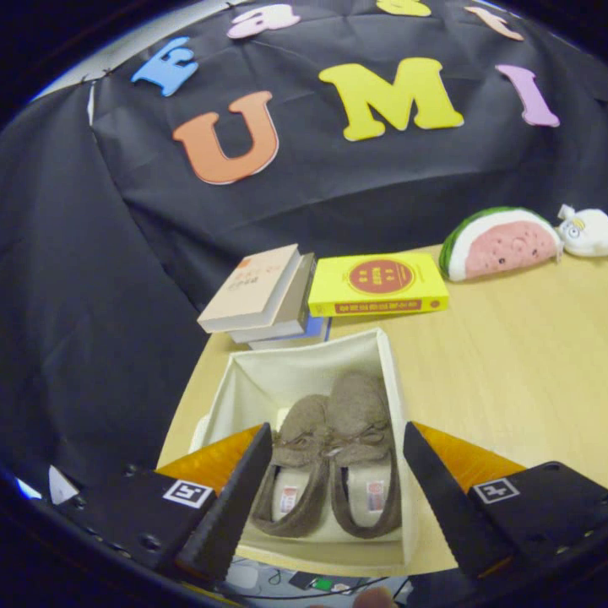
Prompt: I'd like the real length of the yellow carton at <383, 284>, please.
Response: 260 mm.

Prompt: Which is more close to camera, the yellow carton at <383, 284> or the brown shoe at <365, 486>?
Response: The brown shoe.

Prompt: Find the distance between the yellow carton at <383, 284> and the brown shoe at <365, 486>.
Response: 399 mm.

